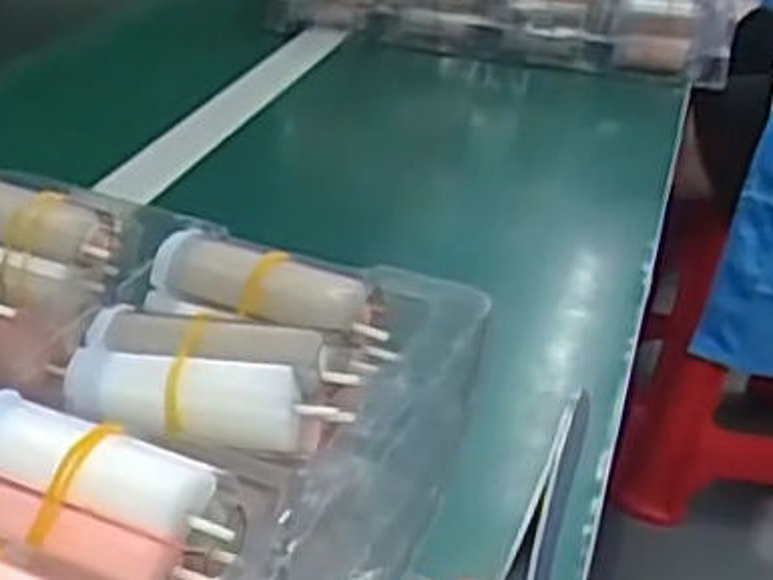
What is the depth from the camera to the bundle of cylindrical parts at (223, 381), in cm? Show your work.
Edges: (65, 372), (350, 415)
Actual size across the view ≈ 7.1 cm
Apparent size = √((350 − 65)² + (415 − 372)²) = 288 px
Focal length ≈ 1200 px
Distance = focal length × actual size / apparent size = 1200 × 7.1 / 288 = 29.6 cm
